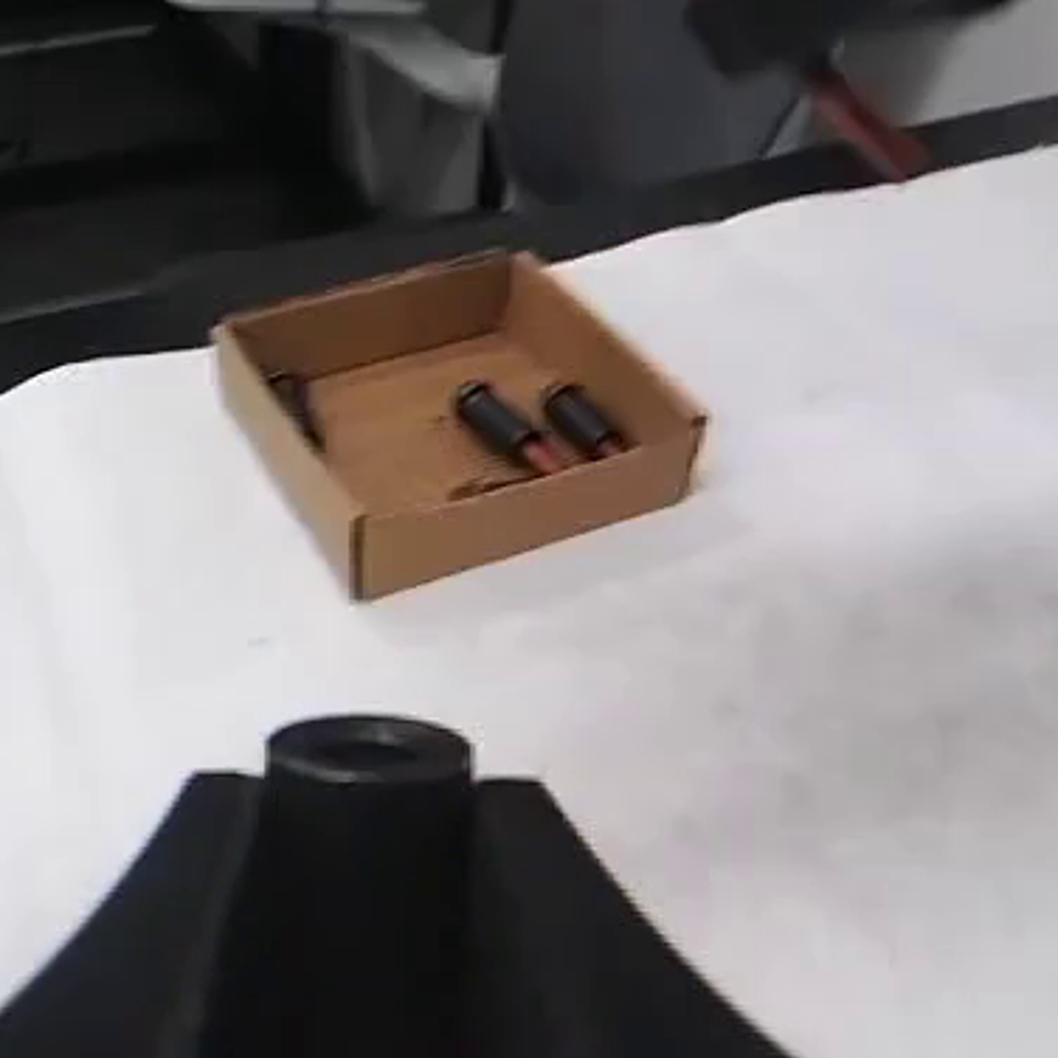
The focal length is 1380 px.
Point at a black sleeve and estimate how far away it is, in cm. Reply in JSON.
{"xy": [364, 972], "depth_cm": 10.7}
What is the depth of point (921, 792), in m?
0.45
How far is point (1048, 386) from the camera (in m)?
0.63
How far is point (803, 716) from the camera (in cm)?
47.5
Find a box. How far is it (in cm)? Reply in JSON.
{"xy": [533, 533], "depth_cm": 53.8}
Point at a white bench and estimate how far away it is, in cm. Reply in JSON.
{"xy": [913, 738], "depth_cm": 46.8}
